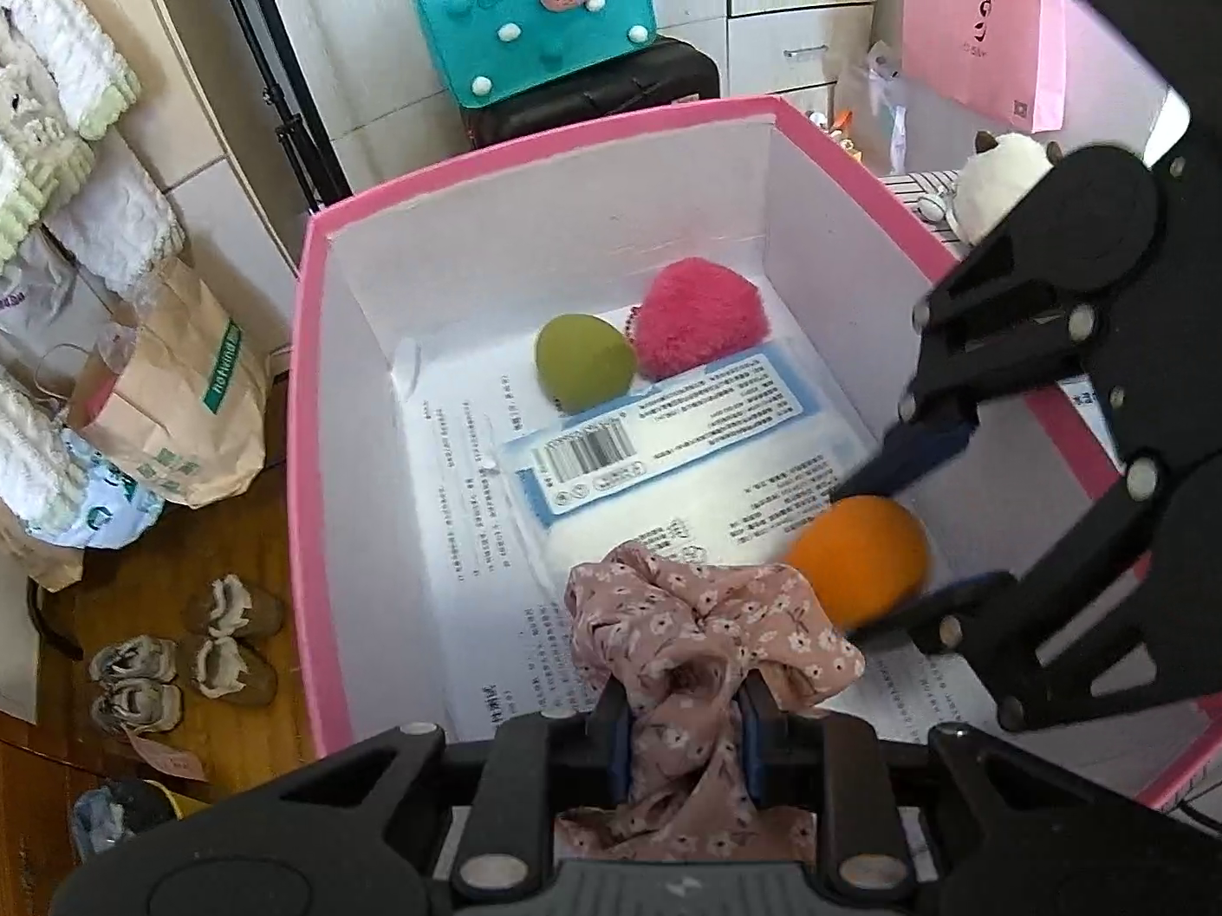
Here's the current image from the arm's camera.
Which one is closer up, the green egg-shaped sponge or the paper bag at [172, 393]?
the green egg-shaped sponge
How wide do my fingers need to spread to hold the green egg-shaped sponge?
4.1 cm
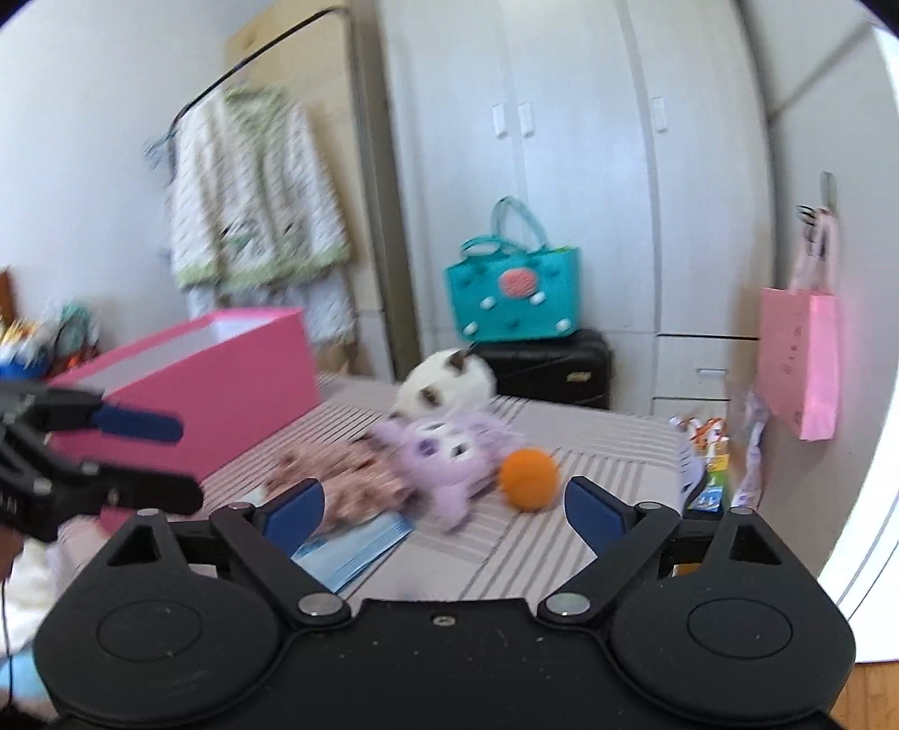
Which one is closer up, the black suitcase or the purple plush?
the purple plush
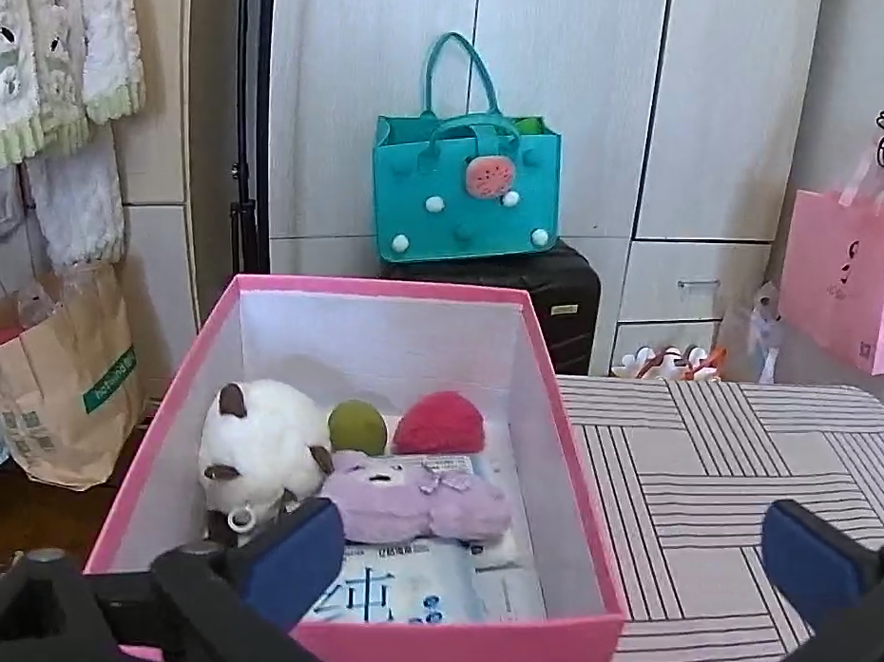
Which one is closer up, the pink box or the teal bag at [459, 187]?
the pink box
